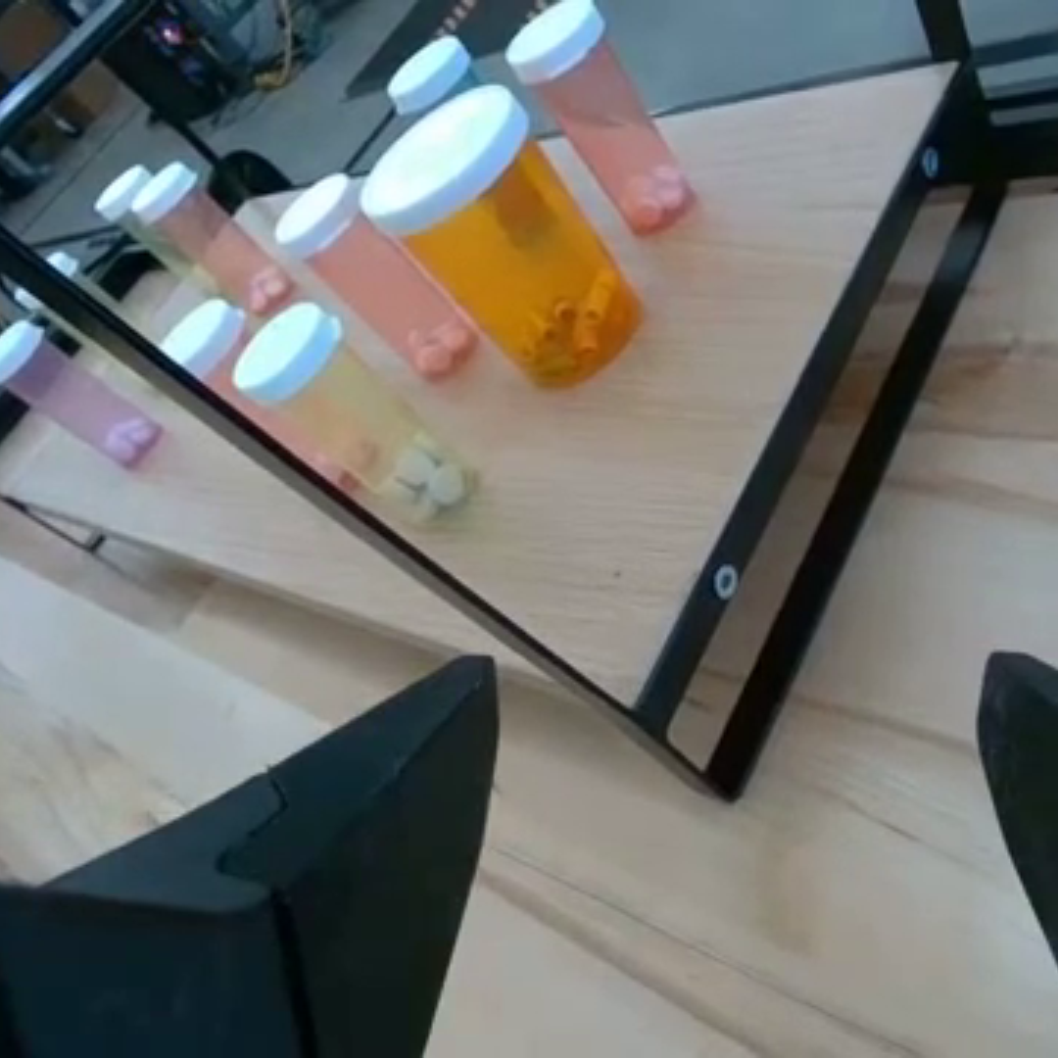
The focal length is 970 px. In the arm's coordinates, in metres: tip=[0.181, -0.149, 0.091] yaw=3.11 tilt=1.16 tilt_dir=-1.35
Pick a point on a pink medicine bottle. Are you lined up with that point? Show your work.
Pink medicine bottle: at (333, 239)
Where the gripper would land if lowered straight down: (991, 963)
Error right in the image ~ -0.091 m
Error up in the image ~ 0.150 m
Image right, in the arm's axes = (cos(yaw), sin(yaw)) = (cos(3.11), sin(3.11)) = (-1.000, 0.032)
Image up, in the arm's axes = (-sin(yaw), cos(yaw)) = (-0.032, -1.000)
Move = error right * image right + error up * image up = -0.091 * (-1.000, 0.032) + 0.150 * (-0.032, -1.000) = (0.086, -0.153) m
Goal = tip + move = (0.181, -0.149) + (0.086, -0.153) = (0.267, -0.302) m
Distance to move = sqrt(0.086**2 + (-0.153)**2) = 0.176 m
Lined up (within 0.02 m)? 0.176 >= 0.02, so no
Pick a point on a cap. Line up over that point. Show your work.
Cap: at (451, 157)
Where the gripper would land if lowered straight down: (991, 963)
Error right in the image ~ -0.043 m
Error up in the image ~ 0.129 m
Image right, in the arm's axes = (cos(yaw), sin(yaw)) = (cos(3.11), sin(3.11)) = (-1.000, 0.032)
Image up, in the arm's axes = (-sin(yaw), cos(yaw)) = (-0.032, -1.000)
Move = error right * image right + error up * image up = -0.043 * (-1.000, 0.032) + 0.129 * (-0.032, -1.000) = (0.039, -0.130) m
Goal = tip + move = (0.181, -0.149) + (0.039, -0.130) = (0.220, -0.279) m
Distance to move = sqrt(0.039**2 + (-0.130)**2) = 0.136 m
Lined up already (within 0.02 m)? 0.136 >= 0.02, so no
